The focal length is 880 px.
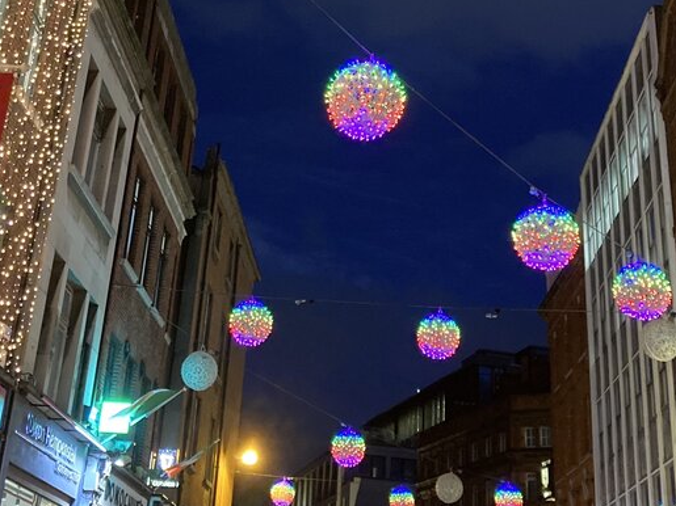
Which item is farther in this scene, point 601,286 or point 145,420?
point 601,286

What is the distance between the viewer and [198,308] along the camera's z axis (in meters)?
31.2

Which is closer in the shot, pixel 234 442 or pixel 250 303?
pixel 250 303

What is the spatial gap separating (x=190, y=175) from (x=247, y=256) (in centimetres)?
1170

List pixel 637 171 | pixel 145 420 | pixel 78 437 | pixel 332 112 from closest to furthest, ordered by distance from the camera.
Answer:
pixel 332 112 → pixel 78 437 → pixel 145 420 → pixel 637 171

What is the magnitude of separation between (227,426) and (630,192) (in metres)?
20.0

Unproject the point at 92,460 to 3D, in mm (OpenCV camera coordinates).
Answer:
(-5016, 4251, 17981)

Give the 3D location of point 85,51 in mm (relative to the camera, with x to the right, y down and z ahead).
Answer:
(-4910, -3923, 17145)

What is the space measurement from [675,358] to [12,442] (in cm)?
1814

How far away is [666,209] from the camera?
25.9 meters

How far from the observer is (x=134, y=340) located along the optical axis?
73.8ft

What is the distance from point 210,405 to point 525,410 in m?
28.3

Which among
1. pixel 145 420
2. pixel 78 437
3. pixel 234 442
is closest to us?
pixel 78 437

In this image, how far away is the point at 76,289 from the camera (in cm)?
1795

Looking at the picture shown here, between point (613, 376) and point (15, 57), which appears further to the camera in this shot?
point (613, 376)

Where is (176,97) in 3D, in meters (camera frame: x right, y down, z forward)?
(-4.96, -4.77, 27.05)

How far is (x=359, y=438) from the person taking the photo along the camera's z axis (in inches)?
908

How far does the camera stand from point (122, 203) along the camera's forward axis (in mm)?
20704

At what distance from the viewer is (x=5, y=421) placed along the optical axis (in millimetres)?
13481

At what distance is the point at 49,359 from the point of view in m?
15.9

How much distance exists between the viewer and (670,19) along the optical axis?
26430 mm

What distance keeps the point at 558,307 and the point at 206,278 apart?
18815mm

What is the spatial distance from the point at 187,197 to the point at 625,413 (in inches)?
635
